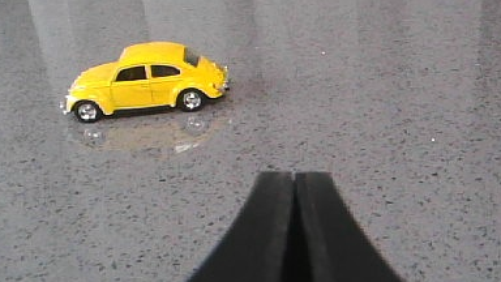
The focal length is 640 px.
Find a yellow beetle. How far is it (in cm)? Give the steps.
Position in the image: (154, 72)
Endpoints: (71, 87), (227, 70)
Apparent span = √((227 - 71)² + (87 - 70)²) = 157 px
Actual span ≈ 10.3 cm
Distance from the camera = focal length · actual span / apparent span = 640 · 10.3 / 157 = 42.0 cm
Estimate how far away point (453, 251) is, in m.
0.28
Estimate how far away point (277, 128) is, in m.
0.40
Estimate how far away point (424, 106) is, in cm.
41.0
